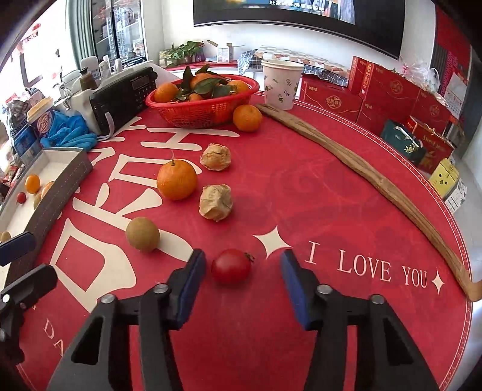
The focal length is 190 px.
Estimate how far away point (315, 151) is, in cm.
21.0
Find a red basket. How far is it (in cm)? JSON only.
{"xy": [206, 113], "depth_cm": 20.5}
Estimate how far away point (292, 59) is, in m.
1.02
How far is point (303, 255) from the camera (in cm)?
12.9
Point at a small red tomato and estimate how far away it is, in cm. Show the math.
Location: (231, 266)
Edge pixels: (213, 261), (249, 273)
Apparent size = sqrt((249 - 213)^2 + (273 - 261)^2) = 38 px
Real size: about 2.3 cm
Distance = focal length * real size / apparent size = 190 * 2.3 / 38 = 11.5 cm
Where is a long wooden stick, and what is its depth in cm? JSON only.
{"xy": [347, 154], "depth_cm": 19.7}
